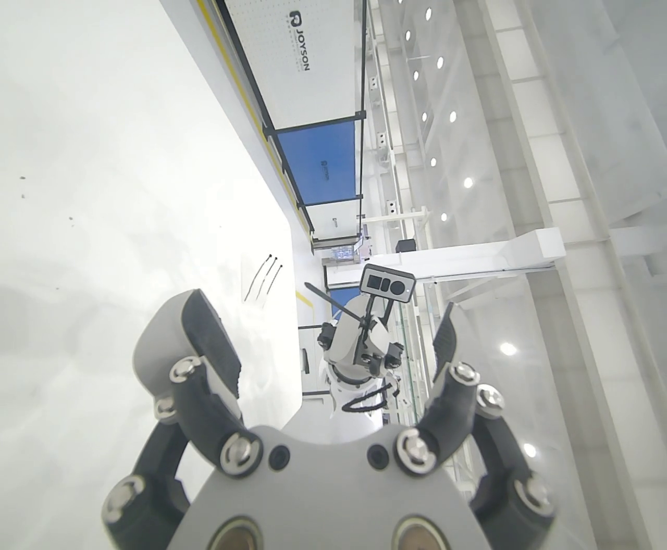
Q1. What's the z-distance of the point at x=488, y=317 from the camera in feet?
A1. about 12.7 ft

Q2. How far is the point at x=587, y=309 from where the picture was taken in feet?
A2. about 8.4 ft

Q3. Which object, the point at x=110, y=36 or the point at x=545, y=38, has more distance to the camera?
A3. the point at x=545, y=38

